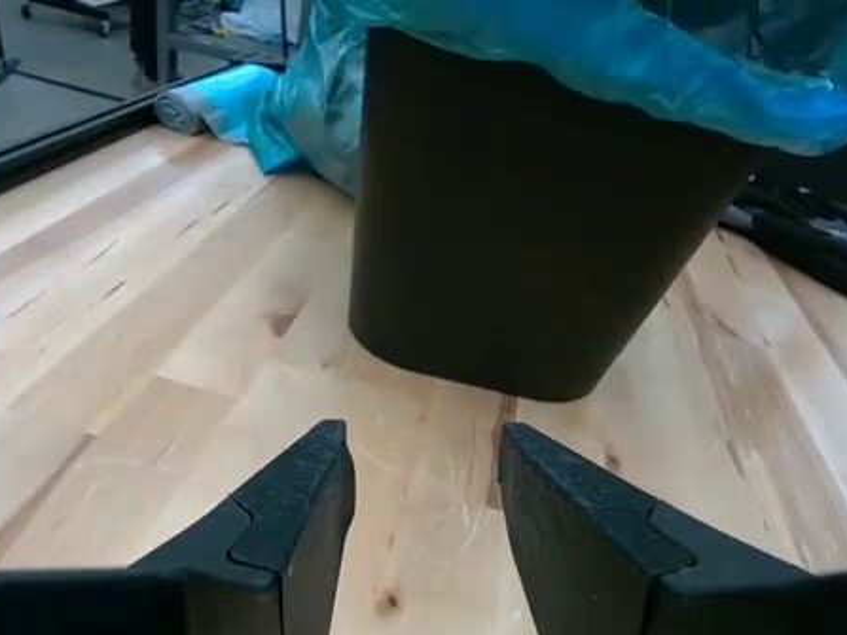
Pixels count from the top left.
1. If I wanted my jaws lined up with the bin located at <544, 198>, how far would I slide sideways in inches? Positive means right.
2.4
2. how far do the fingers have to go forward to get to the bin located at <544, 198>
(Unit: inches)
6.6
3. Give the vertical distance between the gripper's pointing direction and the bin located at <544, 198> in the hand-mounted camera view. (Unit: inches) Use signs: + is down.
-1.0
